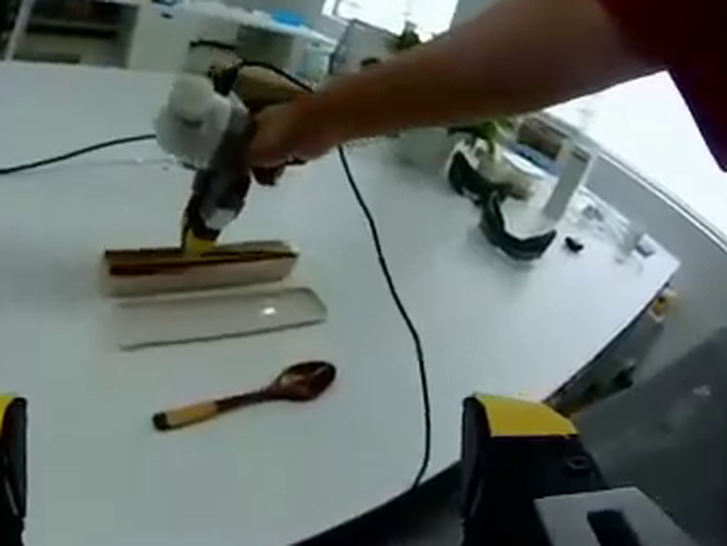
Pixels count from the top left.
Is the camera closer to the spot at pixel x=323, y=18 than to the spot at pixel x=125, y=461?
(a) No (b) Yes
(a)
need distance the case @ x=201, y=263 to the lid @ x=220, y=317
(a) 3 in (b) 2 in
(a)
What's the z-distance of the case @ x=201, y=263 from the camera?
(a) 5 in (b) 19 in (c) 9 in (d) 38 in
(b)
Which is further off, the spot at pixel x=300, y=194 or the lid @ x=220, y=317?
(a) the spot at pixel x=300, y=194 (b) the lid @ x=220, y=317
(a)
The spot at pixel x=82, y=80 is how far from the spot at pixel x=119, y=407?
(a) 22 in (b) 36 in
(b)
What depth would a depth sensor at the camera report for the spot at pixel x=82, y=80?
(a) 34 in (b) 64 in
(a)
